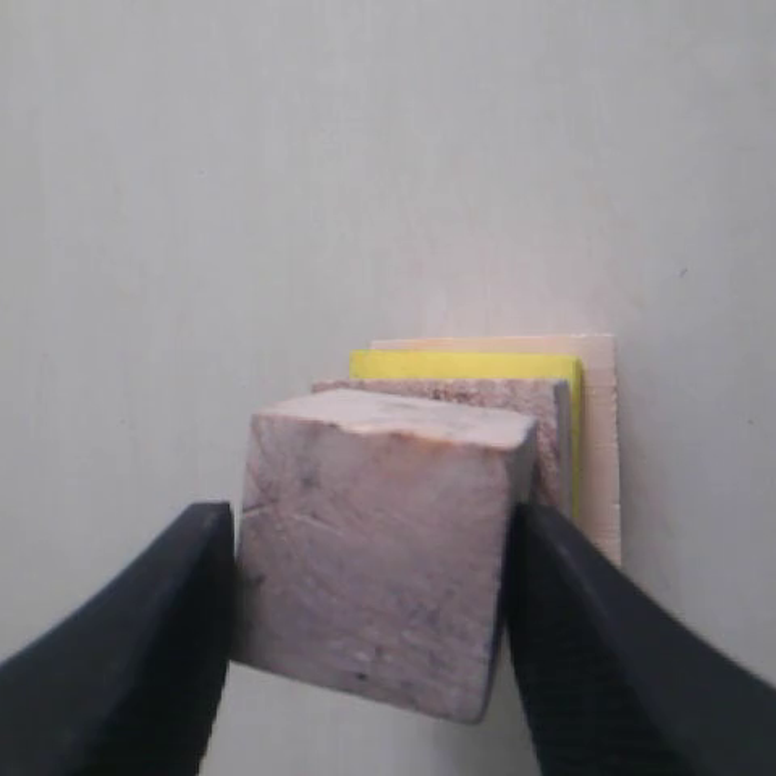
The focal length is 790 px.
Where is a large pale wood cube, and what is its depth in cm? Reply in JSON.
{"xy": [380, 497], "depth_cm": 10.9}
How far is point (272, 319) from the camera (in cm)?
36.2
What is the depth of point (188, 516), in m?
0.109
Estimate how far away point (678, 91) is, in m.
0.323
